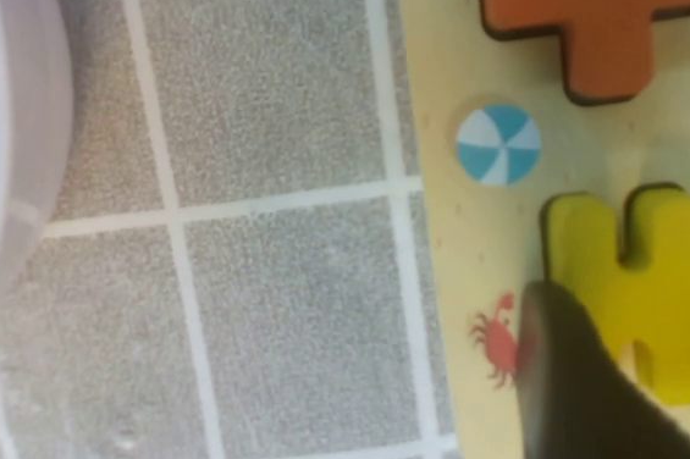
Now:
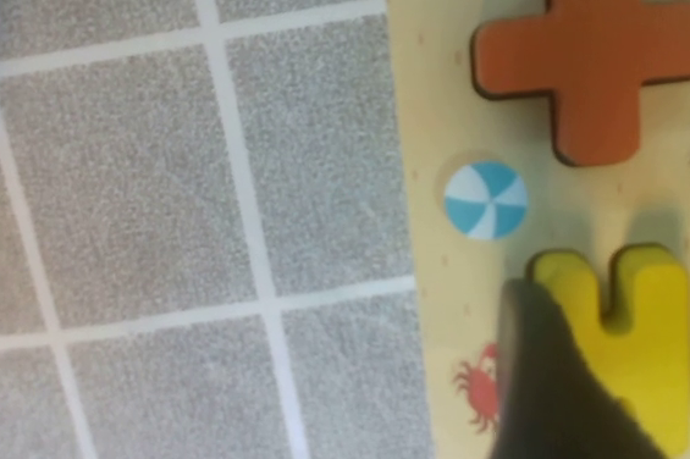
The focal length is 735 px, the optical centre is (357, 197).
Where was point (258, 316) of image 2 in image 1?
[384, 198]
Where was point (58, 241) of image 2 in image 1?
[182, 110]
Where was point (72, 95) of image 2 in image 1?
out of view
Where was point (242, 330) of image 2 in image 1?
[367, 213]
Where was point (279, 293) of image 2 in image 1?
[408, 172]
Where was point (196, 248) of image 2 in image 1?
[326, 122]
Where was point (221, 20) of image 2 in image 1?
out of view
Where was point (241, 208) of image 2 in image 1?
[376, 80]
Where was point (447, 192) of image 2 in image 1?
moved
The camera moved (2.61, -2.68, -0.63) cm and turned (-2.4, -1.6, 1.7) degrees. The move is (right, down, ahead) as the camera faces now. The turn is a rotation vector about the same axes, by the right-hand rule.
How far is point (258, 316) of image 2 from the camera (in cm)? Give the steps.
Match in image 1: (384, 198)
Lens distortion: small
Without the rotation = (384, 198) rotated by (2.4, 1.6, -1.7) degrees = (404, 166)
Parallax in y = 166 - 316 = -150 px
Pixels from centre = 166 - 197 = -31 px
Depth = (focal length * move down - pixels from centre * move ahead) / parallax = (735 * (-2.68) - (-31) * (-0.63)) / (-150) = (-1969.8 - 19.53) / (-150) = -1989.33 / (-150) = 13.3 cm
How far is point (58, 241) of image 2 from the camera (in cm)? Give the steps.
Match in image 1: (182, 110)
Lens distortion: small
Without the rotation = (182, 110) rotated by (2.4, 1.6, -1.7) degrees = (200, 84)
Parallax in y = 84 - 241 = -157 px
Pixels from centre = 84 - 197 = -113 px
Depth = (focal length * move down - pixels from centre * move ahead) / parallax = (735 * (-2.68) - (-113) * (-0.63)) / (-157) = (-1969.8 - 71.19) / (-157) = -2040.99 / (-157) = 13.0 cm
